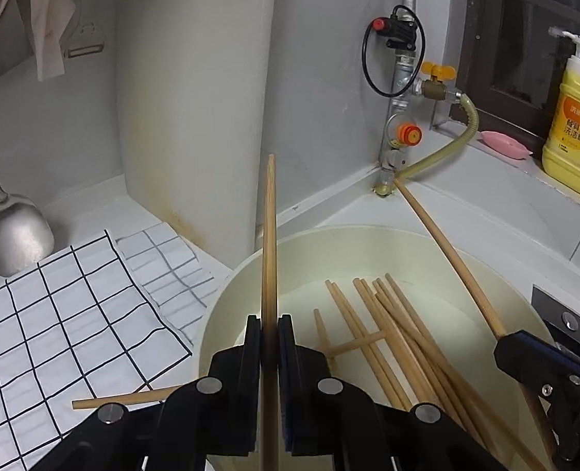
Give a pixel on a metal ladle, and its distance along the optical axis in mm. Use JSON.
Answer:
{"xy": [16, 236], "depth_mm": 269}

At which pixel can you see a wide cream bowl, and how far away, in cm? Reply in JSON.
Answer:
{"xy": [372, 232], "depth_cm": 30.7}

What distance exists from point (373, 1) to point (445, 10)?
0.467 feet

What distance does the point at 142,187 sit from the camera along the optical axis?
42.2 cm

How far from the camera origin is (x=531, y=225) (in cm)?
40.9

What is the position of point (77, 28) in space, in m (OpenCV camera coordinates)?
(-0.247, -0.253, 0.252)

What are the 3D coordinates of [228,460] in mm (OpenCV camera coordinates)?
(-29, 115, 129)

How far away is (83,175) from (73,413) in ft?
1.16

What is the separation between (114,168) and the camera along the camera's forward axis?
44.0 centimetres

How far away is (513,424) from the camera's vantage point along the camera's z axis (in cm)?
18.5

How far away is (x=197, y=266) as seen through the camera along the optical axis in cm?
35.4

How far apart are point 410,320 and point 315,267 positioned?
108 mm

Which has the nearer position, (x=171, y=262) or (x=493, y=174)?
(x=171, y=262)

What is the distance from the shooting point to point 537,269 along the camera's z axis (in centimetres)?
41.2

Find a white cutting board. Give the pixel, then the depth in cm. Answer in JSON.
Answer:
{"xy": [196, 82], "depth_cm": 27.3}

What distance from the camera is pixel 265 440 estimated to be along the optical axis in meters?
0.09

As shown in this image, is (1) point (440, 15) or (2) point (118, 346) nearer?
(2) point (118, 346)

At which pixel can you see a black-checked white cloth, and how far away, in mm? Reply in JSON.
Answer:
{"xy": [10, 338], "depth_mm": 221}

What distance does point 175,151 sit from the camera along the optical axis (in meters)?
0.34

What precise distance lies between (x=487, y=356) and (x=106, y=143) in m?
0.56

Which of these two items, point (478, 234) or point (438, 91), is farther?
point (478, 234)
